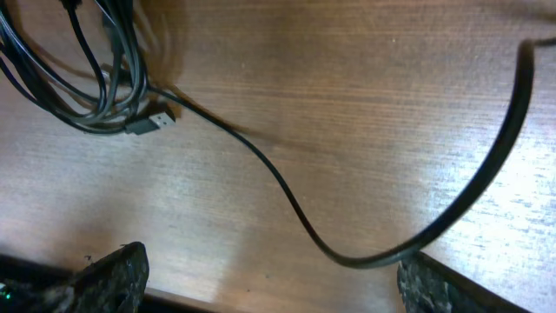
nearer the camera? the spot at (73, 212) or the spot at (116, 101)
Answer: the spot at (116, 101)
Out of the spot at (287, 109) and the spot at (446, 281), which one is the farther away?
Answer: the spot at (287, 109)
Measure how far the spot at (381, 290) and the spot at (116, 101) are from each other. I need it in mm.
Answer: about 237 mm
